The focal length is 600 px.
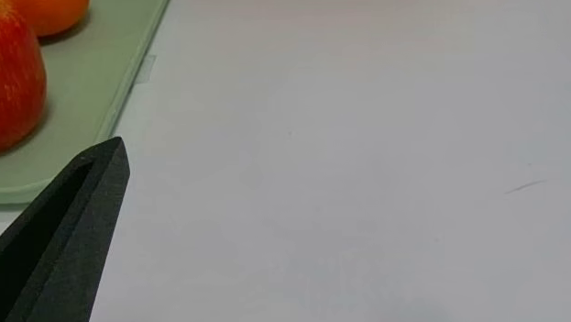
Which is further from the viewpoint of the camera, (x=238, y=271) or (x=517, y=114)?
(x=517, y=114)

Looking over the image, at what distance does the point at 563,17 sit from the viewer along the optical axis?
1.287 ft

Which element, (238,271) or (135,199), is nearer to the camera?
(238,271)

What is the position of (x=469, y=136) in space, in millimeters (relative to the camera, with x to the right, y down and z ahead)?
(93, -12, 299)

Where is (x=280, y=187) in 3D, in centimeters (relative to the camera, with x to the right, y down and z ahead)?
(-0.2, 1.2, 27.5)

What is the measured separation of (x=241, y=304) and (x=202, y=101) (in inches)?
5.53

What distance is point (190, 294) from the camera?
0.755ft

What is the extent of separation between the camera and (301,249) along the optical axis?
245 millimetres

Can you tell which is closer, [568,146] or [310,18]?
[568,146]

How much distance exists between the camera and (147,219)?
0.263 metres

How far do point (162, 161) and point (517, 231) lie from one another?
16.7 cm

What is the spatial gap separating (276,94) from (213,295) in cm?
14.1

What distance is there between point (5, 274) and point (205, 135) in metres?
0.226

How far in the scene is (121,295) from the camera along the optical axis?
0.231 meters

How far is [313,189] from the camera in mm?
273

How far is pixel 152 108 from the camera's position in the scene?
329mm

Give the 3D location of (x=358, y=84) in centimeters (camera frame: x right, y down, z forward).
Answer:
(4.2, -4.3, 33.9)

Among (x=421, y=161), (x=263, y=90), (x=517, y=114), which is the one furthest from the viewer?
(x=263, y=90)

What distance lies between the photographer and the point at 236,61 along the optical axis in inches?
14.29

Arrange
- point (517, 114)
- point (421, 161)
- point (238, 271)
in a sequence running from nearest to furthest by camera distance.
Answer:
1. point (238, 271)
2. point (421, 161)
3. point (517, 114)

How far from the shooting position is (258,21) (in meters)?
0.402

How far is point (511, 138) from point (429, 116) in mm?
43

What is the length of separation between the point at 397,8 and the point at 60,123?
0.761 feet
